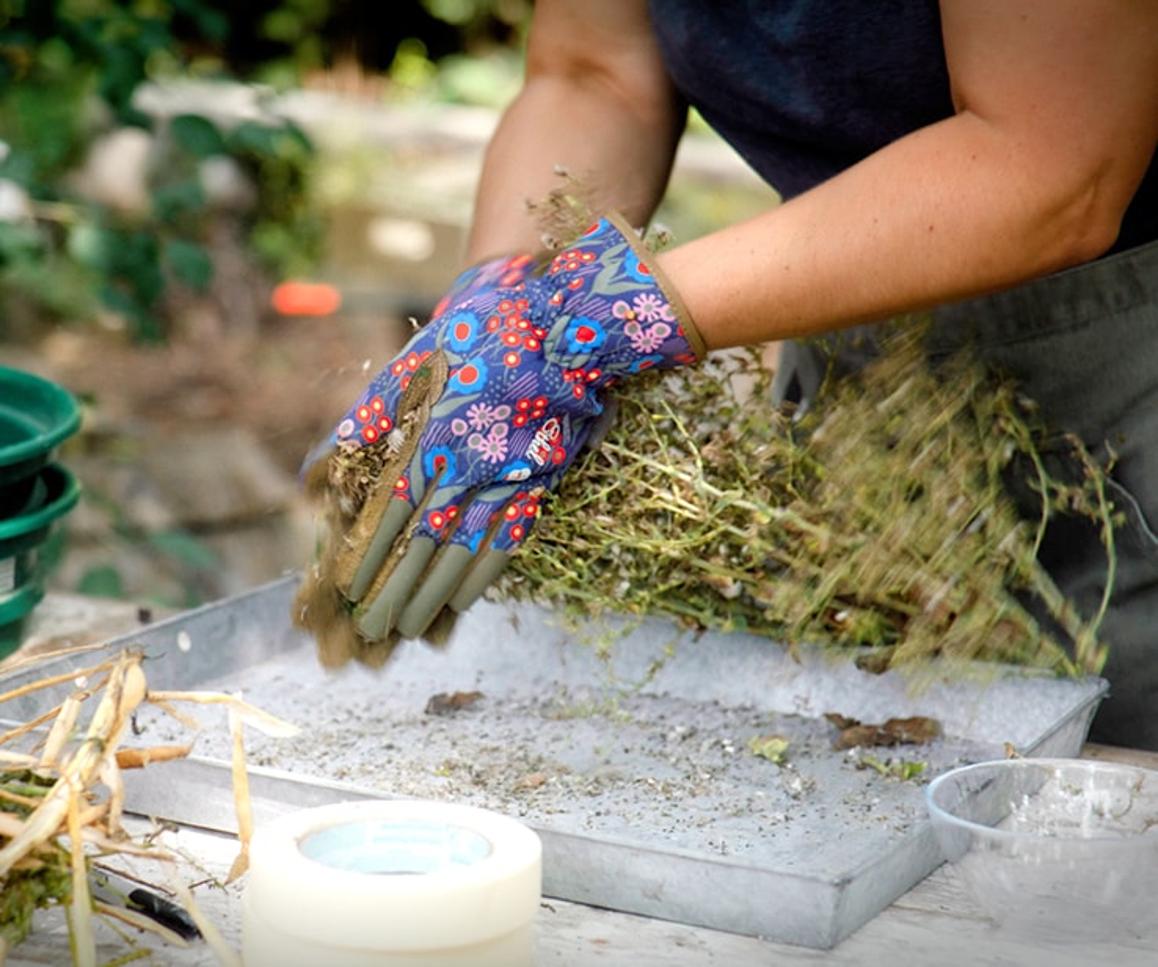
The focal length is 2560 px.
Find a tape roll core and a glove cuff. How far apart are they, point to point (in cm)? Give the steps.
Tape roll core: pixel (393, 886), depth ≈ 100.2 cm
Glove cuff: pixel (661, 284), depth ≈ 130.6 cm
Offset in the image plane ≈ 28.3 cm
Depth offset = 130.6 - 100.2 = 30.4 cm
Distance = √(offset in the image plane² + depth offset²) = √(28.3² + 30.4²) = 41.5 cm
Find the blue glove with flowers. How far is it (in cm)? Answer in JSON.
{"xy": [480, 430], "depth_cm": 132.5}
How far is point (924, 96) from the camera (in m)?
1.402
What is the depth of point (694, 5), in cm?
148.5
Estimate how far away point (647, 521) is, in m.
1.340
